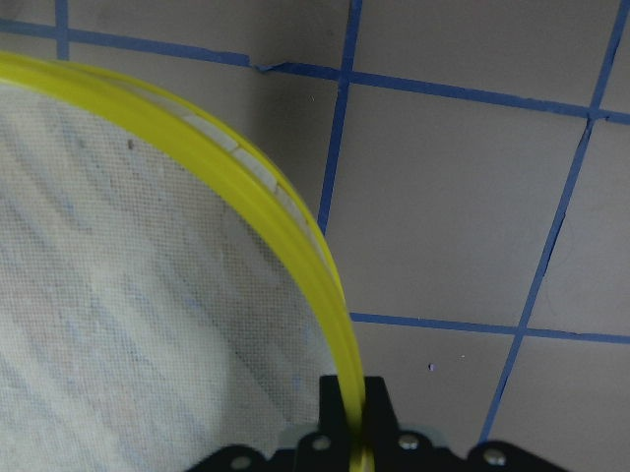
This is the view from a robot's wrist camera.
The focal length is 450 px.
point (x=249, y=279) depth from viewpoint (cm)	16.5
point (x=289, y=300) or point (x=141, y=110) farther away	point (x=289, y=300)
point (x=537, y=441) camera distance (cm)	56.7
spatial distance point (x=289, y=300) to point (x=249, y=279) (cm)	1.6
point (x=582, y=411) distance to camera (cm)	55.6
camera range to point (x=138, y=376) (cm)	18.2
